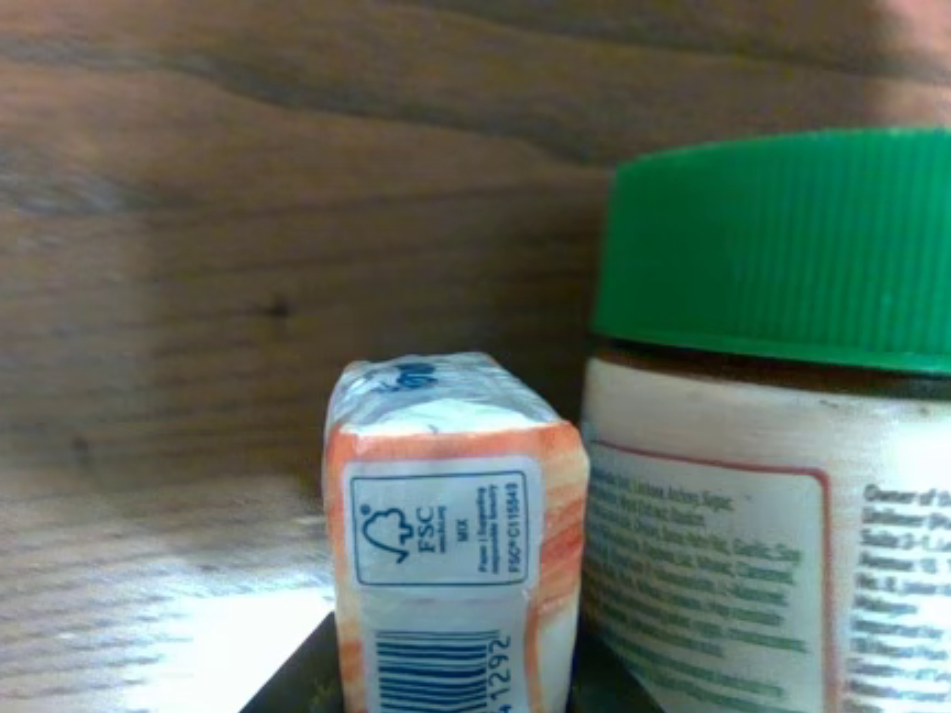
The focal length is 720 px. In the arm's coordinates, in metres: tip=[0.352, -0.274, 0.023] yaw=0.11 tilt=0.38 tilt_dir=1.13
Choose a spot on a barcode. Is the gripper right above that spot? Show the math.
Barcode: pixel (432, 667)
Going straight down, the gripper lands at: (439, 649)
Error right in the image ≈ -0.006 m
Error up in the image ≈ 0.012 m (as if seen from straight overhead; perspective puts the point's pixel below the landing spot)
Image right, in the arm's axes = (cos(yaw), sin(yaw)) = (cos(0.11), sin(0.11)) = (0.994, 0.110)
Image up, in the arm's axes = (-sin(yaw), cos(yaw)) = (-0.110, 0.994)
Move = error right × image right + error up × image up = -0.006 × (0.994, 0.110) + 0.012 × (-0.110, 0.994) = (-0.007, 0.011) m
New position = tip + move = (0.352, -0.274) + (-0.007, 0.011) = (0.345, -0.263) m
Length of the move = √((-0.007)² + 0.011²) = 0.013 m
Lined up (within 0.02 m)? 0.013 < 0.02, so yes
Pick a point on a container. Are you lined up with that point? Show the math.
Container: pixel (864, 414)
Going straight down, the gripper lands at: (439, 649)
Error right in the image ≈ 0.033 m
Error up in the image ≈ 0.036 m
Image right, in the arm's axes = (cos(yaw), sin(yaw)) = (cos(0.11), sin(0.11)) = (0.994, 0.110)
Image up, in the arm's axes = (-sin(yaw), cos(yaw)) = (-0.110, 0.994)
Move = error right × image right + error up × image up = 0.033 × (0.994, 0.110) + 0.036 × (-0.110, 0.994) = (0.029, 0.039) m
New position = tip + move = (0.352, -0.274) + (0.029, 0.039) = (0.381, -0.235) m
Length of the move = √(0.029² + 0.039²) = 0.049 m
Lined up (within 0.02 m)? 0.049 ≥ 0.02, so no
